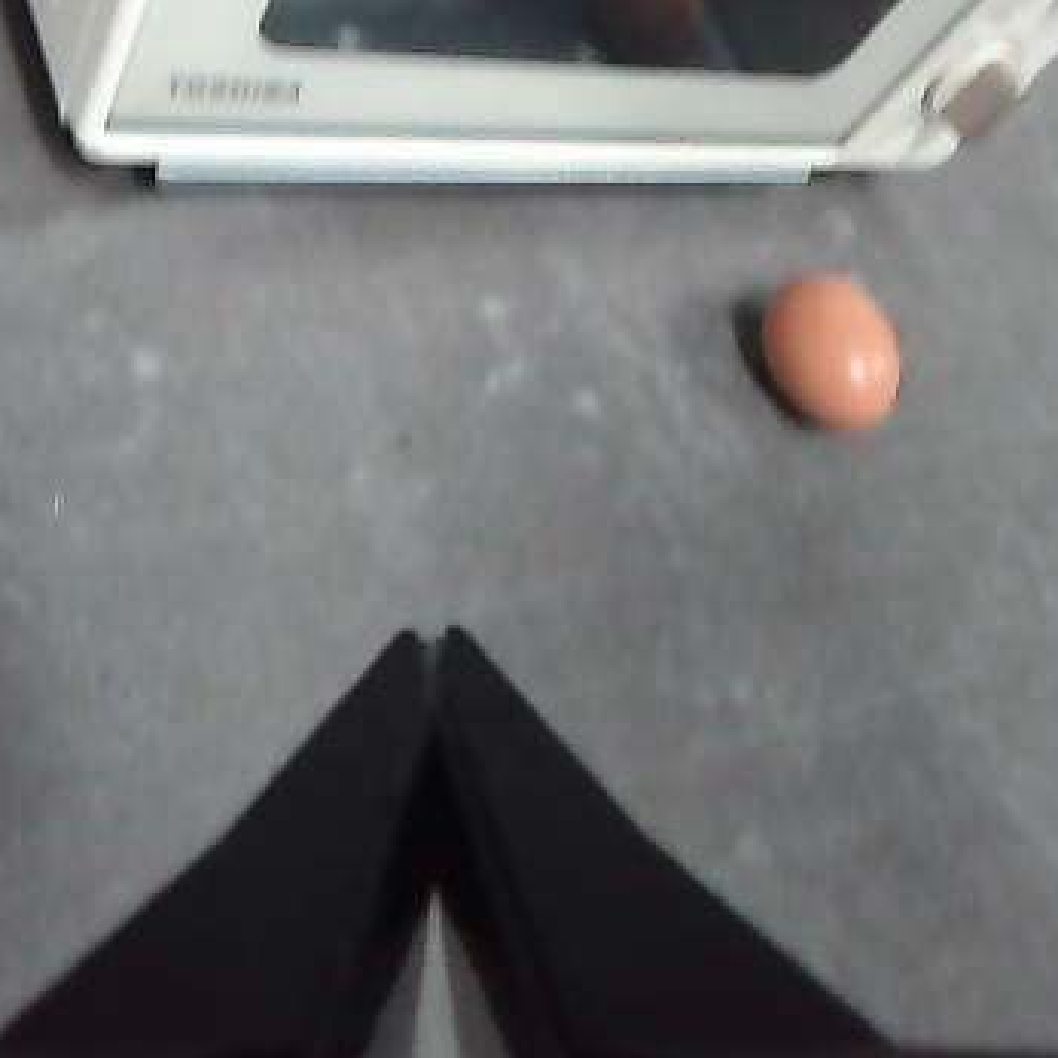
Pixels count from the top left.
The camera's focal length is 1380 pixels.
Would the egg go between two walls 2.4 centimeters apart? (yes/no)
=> no
